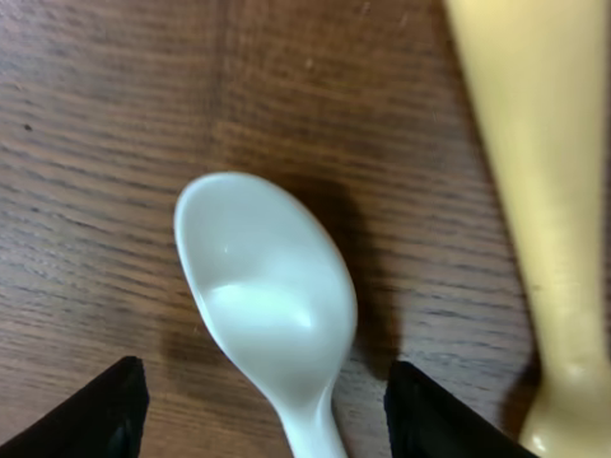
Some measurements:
### Splitting the photo down the middle, which half would be safe to throw away if the yellow spoon seen at column 532, row 42 is needed, left or right?
(a) right
(b) left
b

### Cropping slivers off the image's upper edge, which object is lost sooner, the yellow spoon seen at column 532, row 42 or the white spoon seen at column 261, row 260?
(a) the white spoon
(b) the yellow spoon
b

### To slide the yellow spoon seen at column 532, row 42 toward the white spoon seen at column 261, row 260, which way should I push it, right or left, from the camera's view?
(a) right
(b) left
b

### If y counts upward from the bottom of the image, does max(y of the yellow spoon seen at column 532, row 42, y of the white spoon seen at column 261, row 260) equal the y of the yellow spoon seen at column 532, row 42?
(a) no
(b) yes
b

